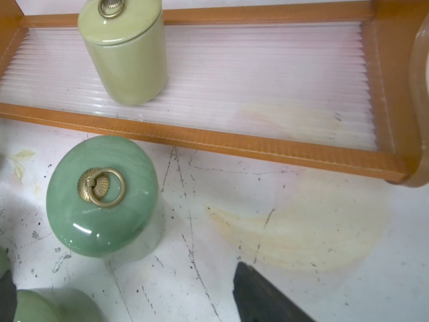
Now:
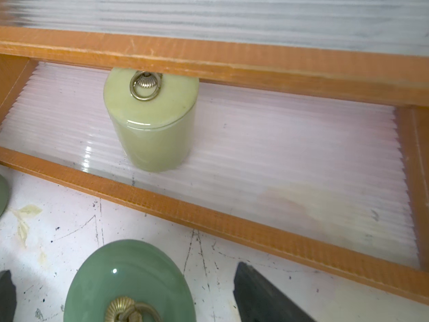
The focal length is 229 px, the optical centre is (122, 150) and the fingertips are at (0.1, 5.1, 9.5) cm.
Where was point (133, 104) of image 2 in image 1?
[102, 24]
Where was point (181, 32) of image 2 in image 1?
out of view
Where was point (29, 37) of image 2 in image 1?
out of view
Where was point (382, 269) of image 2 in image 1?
[337, 153]
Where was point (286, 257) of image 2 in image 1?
[251, 156]
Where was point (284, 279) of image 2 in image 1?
[254, 180]
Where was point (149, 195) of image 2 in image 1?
[129, 123]
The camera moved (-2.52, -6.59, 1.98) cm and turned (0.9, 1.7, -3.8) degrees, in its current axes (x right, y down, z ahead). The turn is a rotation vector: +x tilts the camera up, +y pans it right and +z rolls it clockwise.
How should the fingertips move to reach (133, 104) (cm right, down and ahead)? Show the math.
Same point in image 1: (102, 24)
Lens distortion: small, but non-square pixels can throw off triangulation
Depth ≈ 17.7 cm
Right of the camera ≈ 0.8 cm
Down from the camera ≈ -3.4 cm
Offset = (right, down, depth) − fingertips = (0.8, -3.4, 17.7) − (0.1, 5.1, 9.5) = (0.7, -8.5, 8.2) cm
Between the fingers? no
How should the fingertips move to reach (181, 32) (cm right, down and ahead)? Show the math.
Same point in image 1: out of view, so can't triangulate
Depth ≈ 13.0 cm
Right of the camera ≈ 3.3 cm
Down from the camera ≈ -6.2 cm
Offset = (right, down, depth) − fingertips = (3.3, -6.2, 13.0) − (0.1, 5.1, 9.5) = (3.2, -11.3, 3.5) cm
Between the fingers? no
